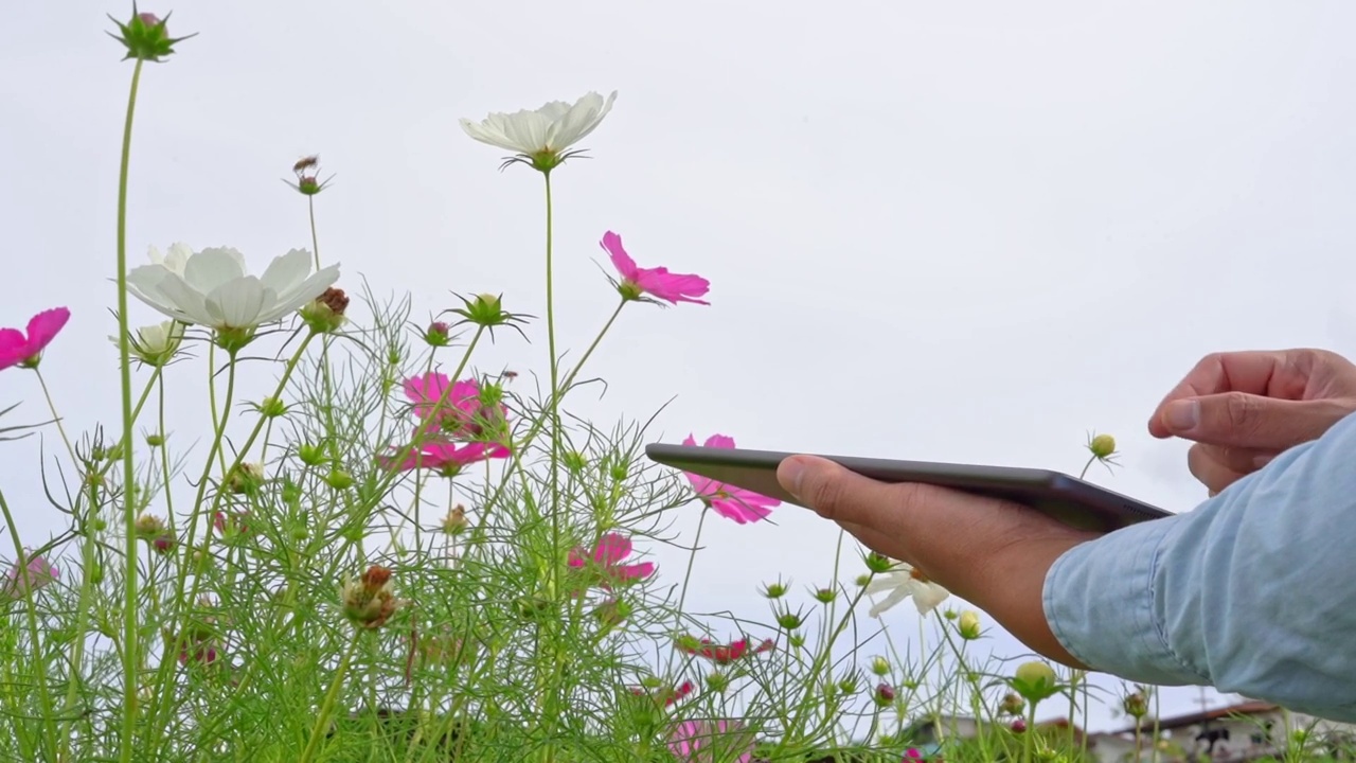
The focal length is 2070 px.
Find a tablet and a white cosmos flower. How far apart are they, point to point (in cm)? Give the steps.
Tablet: at (947, 476), depth ~ 83.4 cm
White cosmos flower: at (231, 286), depth ~ 79.6 cm
Offset across the image ~ 29.0 cm
Depth offset = 83.4 - 79.6 = 3.8 cm
Total distance = sqrt(offset across the image**2 + depth offset**2) = sqrt(29.0**2 + 3.8**2) = 29.2 cm
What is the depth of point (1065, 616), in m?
0.758
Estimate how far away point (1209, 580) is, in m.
0.700
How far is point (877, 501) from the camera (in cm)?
86.9
